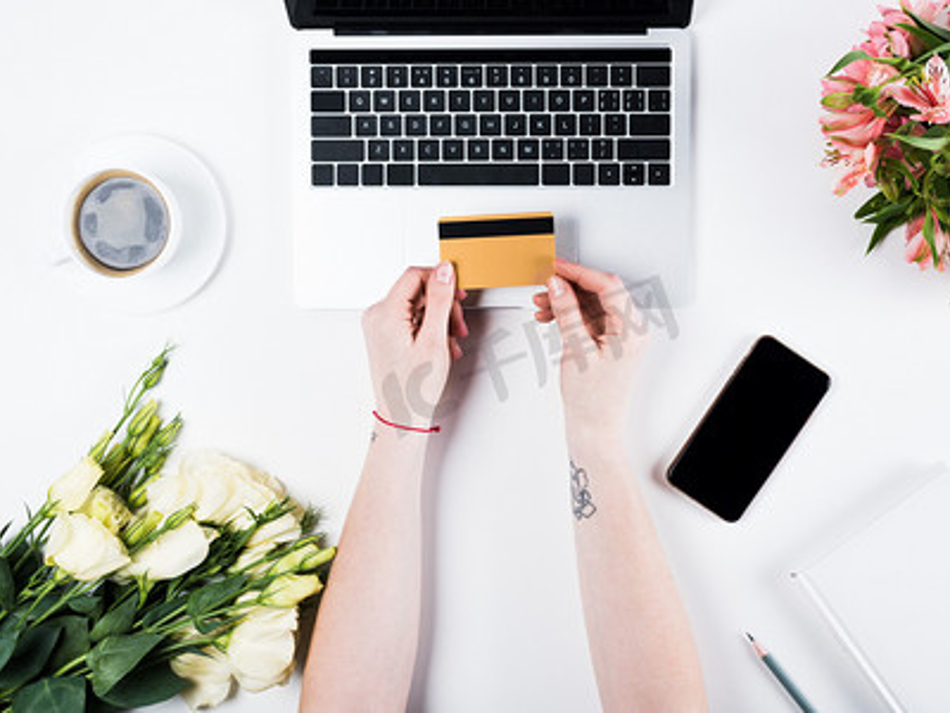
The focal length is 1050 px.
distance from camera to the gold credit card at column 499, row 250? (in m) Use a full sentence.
Relative to the camera, the gold credit card at column 499, row 250 sits at a depth of 0.798 m.
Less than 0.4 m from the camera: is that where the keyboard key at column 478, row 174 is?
No
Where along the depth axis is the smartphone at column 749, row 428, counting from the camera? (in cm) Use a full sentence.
The smartphone at column 749, row 428 appears at a camera distance of 83.3 cm.
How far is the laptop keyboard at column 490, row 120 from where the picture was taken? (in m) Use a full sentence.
The laptop keyboard at column 490, row 120 appears at a camera distance of 0.814 m.
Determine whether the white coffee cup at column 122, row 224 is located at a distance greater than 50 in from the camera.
No
